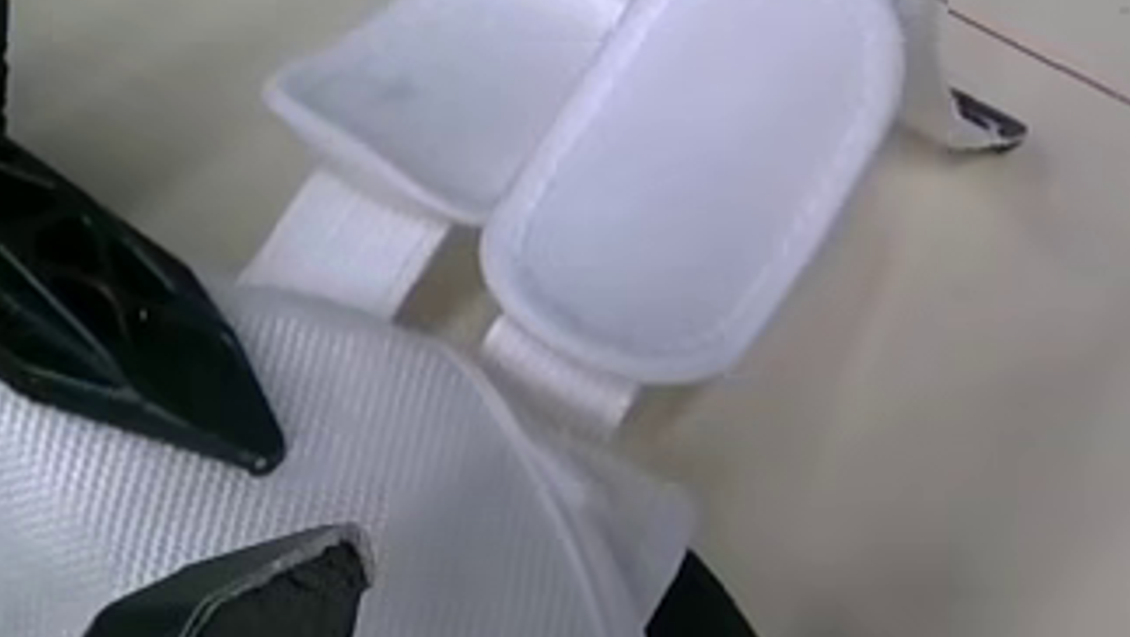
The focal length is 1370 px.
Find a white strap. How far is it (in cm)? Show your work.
Location: (348, 243)
Edge pixels: (276, 222), (415, 280)
Span in the image = √((415 - 276)² + (280 - 222)²) = 151 px
Actual span ≈ 2.5 cm
Depth = focal length · actual span / span in the image = 1370 · 2.5 / 151 = 22.7 cm
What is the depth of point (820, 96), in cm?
20.1
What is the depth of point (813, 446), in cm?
25.3
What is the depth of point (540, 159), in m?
0.21
